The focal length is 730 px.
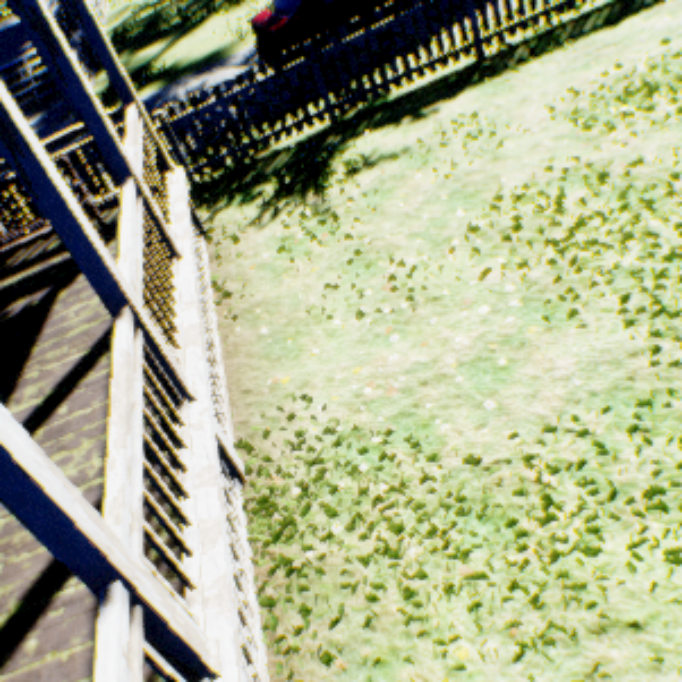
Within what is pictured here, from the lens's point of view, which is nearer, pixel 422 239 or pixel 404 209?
pixel 422 239

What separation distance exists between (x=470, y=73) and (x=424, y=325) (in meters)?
6.06

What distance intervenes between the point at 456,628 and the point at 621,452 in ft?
6.03

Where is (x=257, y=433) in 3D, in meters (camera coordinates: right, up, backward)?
(-0.83, -0.93, -6.97)

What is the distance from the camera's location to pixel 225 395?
7460mm

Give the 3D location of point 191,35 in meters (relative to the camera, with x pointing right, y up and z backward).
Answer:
(-4.14, 8.25, -20.48)

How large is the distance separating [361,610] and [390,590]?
261mm

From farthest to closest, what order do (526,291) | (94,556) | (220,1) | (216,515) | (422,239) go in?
(220,1) → (422,239) → (526,291) → (216,515) → (94,556)

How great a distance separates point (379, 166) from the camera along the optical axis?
413 inches

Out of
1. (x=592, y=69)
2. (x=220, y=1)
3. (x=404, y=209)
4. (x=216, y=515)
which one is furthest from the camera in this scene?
(x=220, y=1)

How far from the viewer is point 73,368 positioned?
23.2ft

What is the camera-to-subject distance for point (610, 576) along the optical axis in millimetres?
4749

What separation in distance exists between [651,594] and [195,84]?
49.5 feet

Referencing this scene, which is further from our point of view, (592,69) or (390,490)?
(592,69)

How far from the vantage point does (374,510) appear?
578cm

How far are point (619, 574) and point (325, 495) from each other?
2388 mm

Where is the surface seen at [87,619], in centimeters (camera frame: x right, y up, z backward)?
(-168, -185, -454)

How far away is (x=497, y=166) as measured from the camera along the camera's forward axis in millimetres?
9368

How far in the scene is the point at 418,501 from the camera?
5692 mm

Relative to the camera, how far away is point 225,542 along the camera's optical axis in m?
4.62

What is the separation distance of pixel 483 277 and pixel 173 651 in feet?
17.1

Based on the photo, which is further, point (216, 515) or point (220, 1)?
point (220, 1)

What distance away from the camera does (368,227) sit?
30.5 ft
